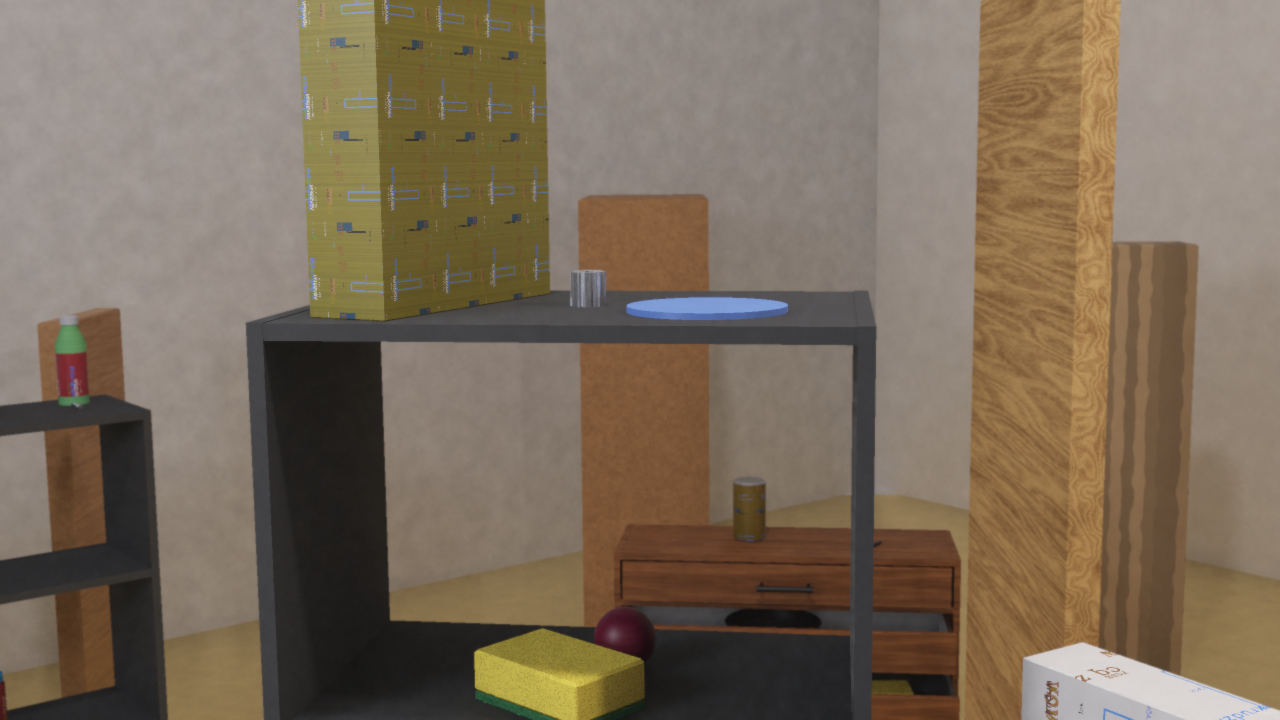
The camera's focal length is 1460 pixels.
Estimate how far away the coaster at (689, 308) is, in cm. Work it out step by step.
Physical span ≈ 9.7 cm
Edge pixels: (627, 308), (787, 308)
Apparent span = 787 - 627 = 160 px
Depth = focal length * physical span / apparent span = 1460 * 9.7 / 160 = 88.5 cm
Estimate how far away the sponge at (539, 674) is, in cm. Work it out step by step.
Physical span ≈ 11.0 cm
Edge pixels: (475, 674), (643, 674)
Apparent span = 643 - 475 = 168 px
Depth = focal length * physical span / apparent span = 1460 * 11.0 / 168 = 95.6 cm
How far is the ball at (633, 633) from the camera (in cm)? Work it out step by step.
Physical span ≈ 4.0 cm
Edge pixels: (599, 620), (655, 642)
Apparent span = sqrt((655 - 599)^2 + (642 - 620)^2) = 60 px
Depth = focal length * physical span / apparent span = 1460 * 4.0 / 60 = 97.3 cm
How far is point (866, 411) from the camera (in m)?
0.822
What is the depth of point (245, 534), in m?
3.976
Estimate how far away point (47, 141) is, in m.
3.551
